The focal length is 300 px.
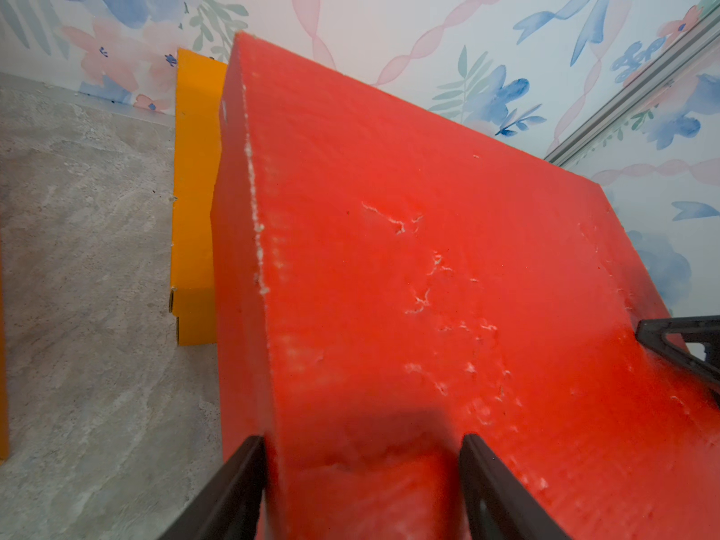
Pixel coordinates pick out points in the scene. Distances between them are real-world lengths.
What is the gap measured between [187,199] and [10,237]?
0.179 m

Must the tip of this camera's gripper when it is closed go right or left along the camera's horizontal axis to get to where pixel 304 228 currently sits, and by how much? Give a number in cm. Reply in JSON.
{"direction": "left", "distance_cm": 2.1}

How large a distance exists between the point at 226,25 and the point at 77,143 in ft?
0.671

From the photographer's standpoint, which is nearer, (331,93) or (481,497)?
(481,497)

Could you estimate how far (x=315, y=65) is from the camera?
141mm

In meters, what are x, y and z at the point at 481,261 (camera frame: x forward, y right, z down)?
(0.149, 0.060, -0.004)

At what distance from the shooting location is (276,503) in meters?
0.072

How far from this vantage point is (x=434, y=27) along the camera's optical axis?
0.407 m

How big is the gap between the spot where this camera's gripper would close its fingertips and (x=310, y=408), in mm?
28

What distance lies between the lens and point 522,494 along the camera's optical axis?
0.217 ft

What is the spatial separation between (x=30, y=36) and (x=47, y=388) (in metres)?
0.347

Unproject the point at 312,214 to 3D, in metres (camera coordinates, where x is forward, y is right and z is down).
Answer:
(0.107, -0.017, -0.018)

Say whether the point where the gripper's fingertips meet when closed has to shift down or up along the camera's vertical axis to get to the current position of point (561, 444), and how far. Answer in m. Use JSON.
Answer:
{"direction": "down", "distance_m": 0.018}

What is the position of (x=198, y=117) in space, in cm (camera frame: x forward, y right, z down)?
(27.3, -14.3, -12.7)

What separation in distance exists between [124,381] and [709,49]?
2.984 feet

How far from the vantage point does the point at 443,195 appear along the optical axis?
6.05 inches

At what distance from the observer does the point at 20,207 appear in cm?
28.3

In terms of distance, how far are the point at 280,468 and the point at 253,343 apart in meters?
0.034

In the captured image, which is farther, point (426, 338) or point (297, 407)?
point (426, 338)

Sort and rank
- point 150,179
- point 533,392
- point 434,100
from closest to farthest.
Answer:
point 533,392, point 150,179, point 434,100

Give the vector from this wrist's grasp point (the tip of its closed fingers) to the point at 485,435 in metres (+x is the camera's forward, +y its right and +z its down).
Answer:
(0.012, 0.043, 0.004)

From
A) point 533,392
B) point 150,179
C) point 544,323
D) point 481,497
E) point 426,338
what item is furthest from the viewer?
point 150,179

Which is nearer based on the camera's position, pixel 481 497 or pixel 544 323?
pixel 481 497

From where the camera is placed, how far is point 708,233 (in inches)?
19.66

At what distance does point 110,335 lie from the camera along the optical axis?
10.57 inches

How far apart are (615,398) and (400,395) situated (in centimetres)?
15.5

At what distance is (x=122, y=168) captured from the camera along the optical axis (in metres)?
0.343
